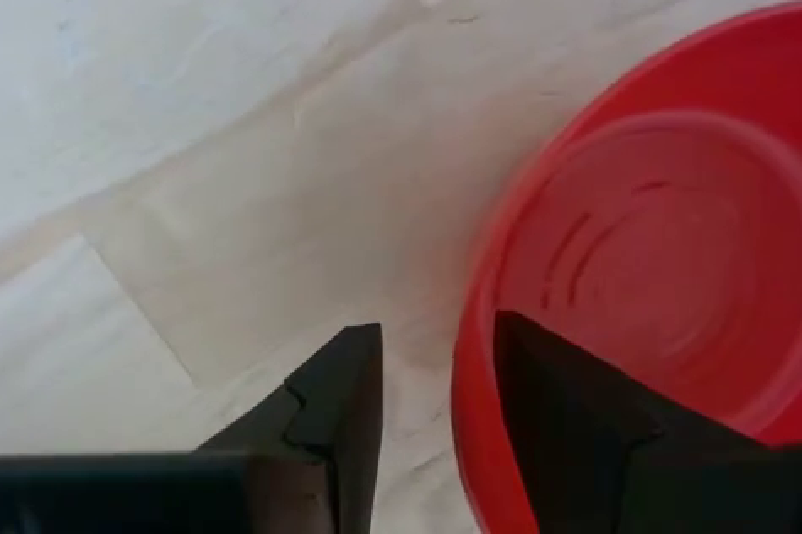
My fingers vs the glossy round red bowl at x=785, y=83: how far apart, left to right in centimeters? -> 7.1 centimeters to the right, roughly.
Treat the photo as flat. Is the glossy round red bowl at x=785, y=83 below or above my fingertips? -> The glossy round red bowl at x=785, y=83 appears above the fingertips in the photo.
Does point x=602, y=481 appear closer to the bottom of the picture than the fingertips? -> Yes.
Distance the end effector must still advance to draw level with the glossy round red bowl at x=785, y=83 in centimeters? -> 1.6 centimeters or so.
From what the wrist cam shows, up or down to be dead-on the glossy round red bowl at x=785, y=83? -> Move up in the image.
